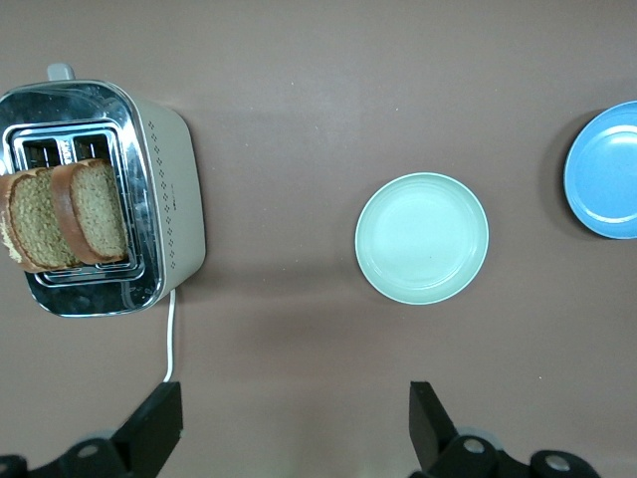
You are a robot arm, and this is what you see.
end effector lateral offset to the toaster located at 63,119: Left: 25.1 cm
the bread slice located at 87,208 forward distance from tips along the gripper's pointing direction: 21.7 cm
the bread slice located at 87,208 left or right of hand: Left
the toaster located at 63,119 height off gripper centerline, wrist view: Up: 16.6 cm
fingertip approach distance the toaster located at 63,119: 23.5 cm
